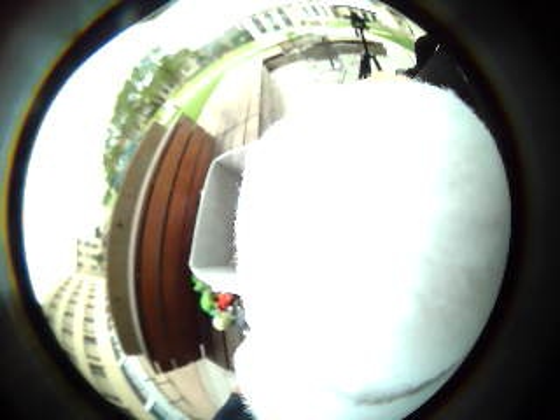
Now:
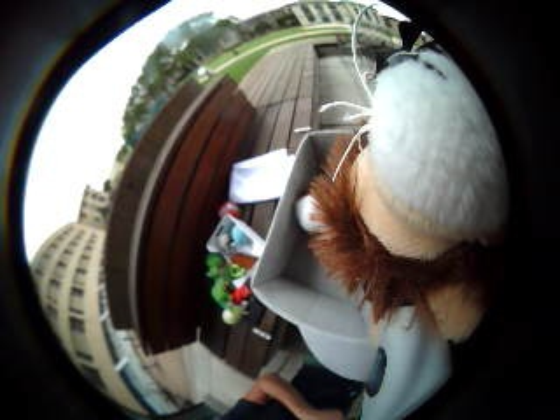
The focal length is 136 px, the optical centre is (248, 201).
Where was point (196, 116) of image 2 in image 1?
[163, 156]
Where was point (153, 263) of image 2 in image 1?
[146, 286]
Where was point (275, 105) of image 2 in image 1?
[230, 131]
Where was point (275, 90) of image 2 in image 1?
[229, 115]
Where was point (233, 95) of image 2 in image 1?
[192, 129]
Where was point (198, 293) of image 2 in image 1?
[193, 310]
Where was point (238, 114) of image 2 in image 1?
[200, 145]
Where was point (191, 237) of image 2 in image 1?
[175, 261]
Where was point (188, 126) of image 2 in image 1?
[157, 167]
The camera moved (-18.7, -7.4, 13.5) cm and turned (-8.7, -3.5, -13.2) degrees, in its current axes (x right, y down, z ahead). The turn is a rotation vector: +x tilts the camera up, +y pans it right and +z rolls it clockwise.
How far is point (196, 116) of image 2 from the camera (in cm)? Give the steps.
Same point in image 1: (163, 156)
Lens distortion: too large to triangulate
Estimated depth ≈ 89.6 cm
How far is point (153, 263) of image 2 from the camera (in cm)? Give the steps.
Same point in image 1: (146, 286)
Lens distortion: too large to triangulate
Estimated depth ≈ 68.3 cm
